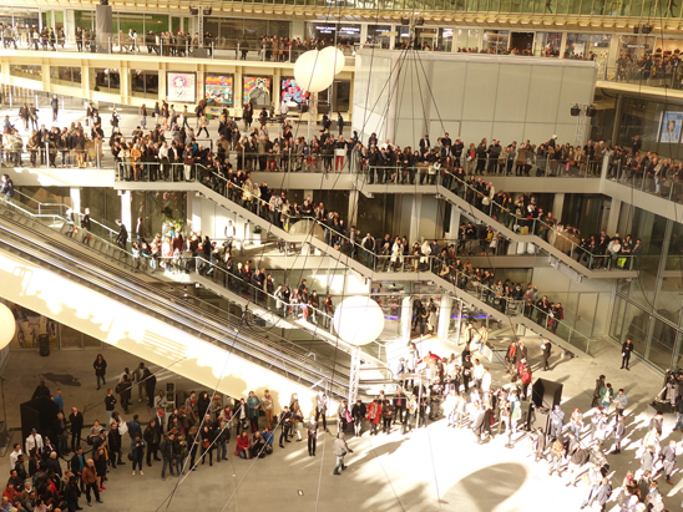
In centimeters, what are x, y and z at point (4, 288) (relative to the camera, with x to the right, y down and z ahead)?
(-730, 70, 1681)

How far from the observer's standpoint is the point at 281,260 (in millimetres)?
24128

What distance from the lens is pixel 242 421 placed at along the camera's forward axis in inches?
686

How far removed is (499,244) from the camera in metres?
24.5

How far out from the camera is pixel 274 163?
75.0 ft

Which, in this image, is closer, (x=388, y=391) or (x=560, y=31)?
(x=388, y=391)

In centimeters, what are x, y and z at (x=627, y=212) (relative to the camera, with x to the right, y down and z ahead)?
(917, -139, 2556)

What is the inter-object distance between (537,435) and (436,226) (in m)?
8.99

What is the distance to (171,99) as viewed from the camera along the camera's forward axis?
31148 millimetres

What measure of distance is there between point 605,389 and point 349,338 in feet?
31.0

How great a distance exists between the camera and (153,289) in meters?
18.4

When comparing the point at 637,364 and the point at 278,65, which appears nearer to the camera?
the point at 637,364

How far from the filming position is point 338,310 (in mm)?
13457

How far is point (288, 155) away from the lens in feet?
74.5

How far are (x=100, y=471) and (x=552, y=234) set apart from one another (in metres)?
14.5

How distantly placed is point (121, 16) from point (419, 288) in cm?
1992

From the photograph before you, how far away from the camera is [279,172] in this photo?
2309 cm

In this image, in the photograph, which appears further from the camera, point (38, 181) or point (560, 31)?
point (560, 31)

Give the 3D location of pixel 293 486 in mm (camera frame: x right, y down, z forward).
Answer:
(-988, 4743, 16055)

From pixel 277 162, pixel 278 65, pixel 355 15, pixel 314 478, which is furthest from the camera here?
pixel 355 15

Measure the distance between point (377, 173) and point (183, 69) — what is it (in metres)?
12.2

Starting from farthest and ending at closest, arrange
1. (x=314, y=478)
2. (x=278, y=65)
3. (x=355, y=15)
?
1. (x=355, y=15)
2. (x=278, y=65)
3. (x=314, y=478)

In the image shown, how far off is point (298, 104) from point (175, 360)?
50.2ft
